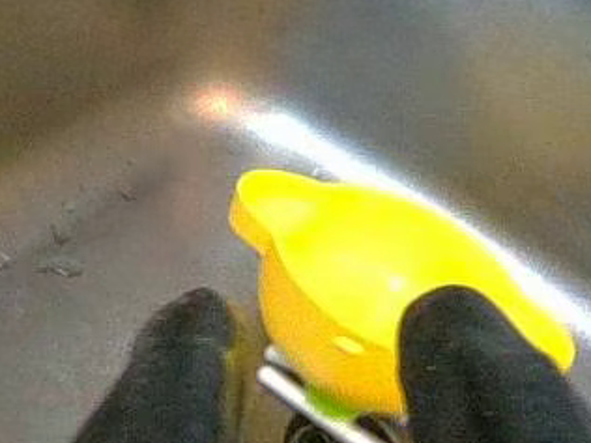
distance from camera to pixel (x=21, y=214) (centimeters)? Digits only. 31.6
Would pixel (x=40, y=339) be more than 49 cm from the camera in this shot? No
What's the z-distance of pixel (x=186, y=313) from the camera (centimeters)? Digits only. 9.0
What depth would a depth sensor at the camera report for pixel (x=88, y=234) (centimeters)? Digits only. 32.7
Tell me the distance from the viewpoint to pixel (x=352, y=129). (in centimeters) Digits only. 38.6
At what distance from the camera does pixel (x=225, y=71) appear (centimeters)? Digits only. 38.5
